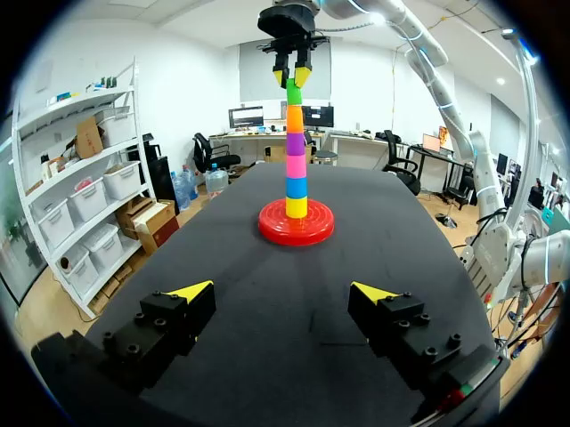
Is the distance from the camera to the spot at [435, 184] smaller than the distance from the camera to the spot at [134, 250]? (yes/no)
no

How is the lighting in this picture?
The room is brightly and evenly lit, with white ceiling lights.

i need the depth for the spot at [153, 152]
Report lengths in metres.
1.6 m

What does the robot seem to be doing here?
Stacking coloured blocks

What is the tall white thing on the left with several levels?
It is a shelving unit holding storage bins and boxes.

Ranking the tower at [295, 143] and the spot at [362, 151] by distance from the camera, which comes out farther?
the spot at [362, 151]

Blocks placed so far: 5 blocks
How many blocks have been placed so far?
5 blocks have been placed so far.

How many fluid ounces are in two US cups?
Two US cups hold 16 US fluid ounces.

How far into the scene is the spot at [355, 154], counting from the camera? Report lengths in metres.
2.8 m

